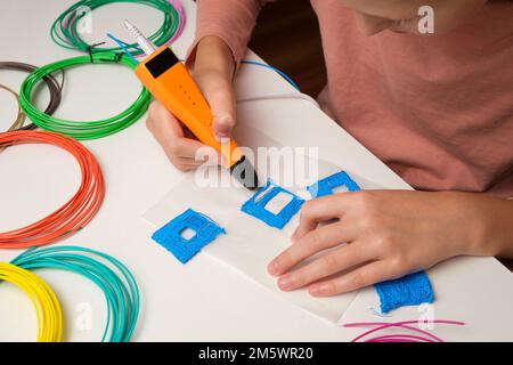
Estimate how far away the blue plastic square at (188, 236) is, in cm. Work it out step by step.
Edge pixels: (151, 238), (224, 231)
Real size ≈ 9.1 cm
Size in pixels = sqrt((224 - 151)^2 + (238 - 231)^2) = 73 px
Focal length ≈ 480 px
Depth = focal length * real size / size in pixels = 480 * 9.1 / 73 = 59.8 cm
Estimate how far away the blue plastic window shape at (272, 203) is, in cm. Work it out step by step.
Edge pixels: (252, 194), (293, 216)
Real size ≈ 6.0 cm
Size in pixels = sqrt((293 - 252)^2 + (216 - 194)^2) = 47 px
Depth = focal length * real size / size in pixels = 480 * 6.0 / 47 = 61.3 cm
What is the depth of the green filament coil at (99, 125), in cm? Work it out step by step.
Edge pixels: (29, 119), (145, 88)
Real size ≈ 18.1 cm
Size in pixels = sqrt((145 - 29)^2 + (119 - 88)^2) = 120 px
Depth = focal length * real size / size in pixels = 480 * 18.1 / 120 = 72.4 cm
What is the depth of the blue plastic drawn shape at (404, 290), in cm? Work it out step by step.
Edge pixels: (378, 298), (431, 285)
Real size ≈ 6.3 cm
Size in pixels = sqrt((431 - 378)^2 + (298 - 285)^2) = 55 px
Depth = focal length * real size / size in pixels = 480 * 6.3 / 55 = 55.0 cm
